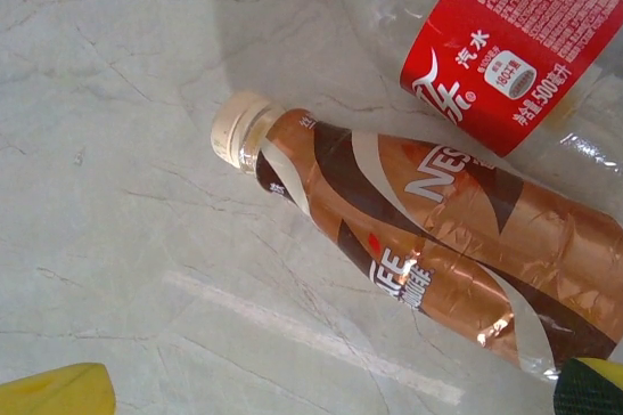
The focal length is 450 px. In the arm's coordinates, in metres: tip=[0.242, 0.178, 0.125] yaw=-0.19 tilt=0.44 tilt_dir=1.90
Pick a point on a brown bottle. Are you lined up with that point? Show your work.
Brown bottle: pixel (529, 271)
Spot straight below the gripper: (378, 297)
Error right in the image ≈ 0.047 m
Error up in the image ≈ 0.014 m
Image right, in the arm's axes = (cos(yaw), sin(yaw)) = (cos(-0.19), sin(-0.19)) = (0.982, -0.189)
Image up, in the arm's axes = (-sin(yaw), cos(yaw)) = (0.189, 0.982)
Move = error right · image right + error up · image up = 0.047 · (0.982, -0.189) + 0.014 · (0.189, 0.982) = (0.049, 0.005) m
Goal = tip + move = (0.242, 0.178) + (0.049, 0.005) = (0.291, 0.183) m
Length of the move = √(0.049² + 0.005²) = 0.049 m
Lined up (within 0.02 m)? 0.049 ≥ 0.02, so no
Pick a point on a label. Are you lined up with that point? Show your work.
Label: pixel (526, 17)
Spot straight below the gripper: (378, 297)
Error right in the image ≈ 0.046 m
Error up in the image ≈ 0.086 m
Image right, in the arm's axes = (cos(yaw), sin(yaw)) = (cos(-0.19), sin(-0.19)) = (0.982, -0.189)
Image up, in the arm's axes = (-sin(yaw), cos(yaw)) = (0.189, 0.982)
Move = error right · image right + error up · image up = 0.046 · (0.982, -0.189) + 0.086 · (0.189, 0.982) = (0.061, 0.076) m
Goal = tip + move = (0.242, 0.178) + (0.061, 0.076) = (0.303, 0.254) m
Length of the move = √(0.061² + 0.076²) = 0.097 m
Lined up (within 0.02 m)? 0.097 ≥ 0.02, so no
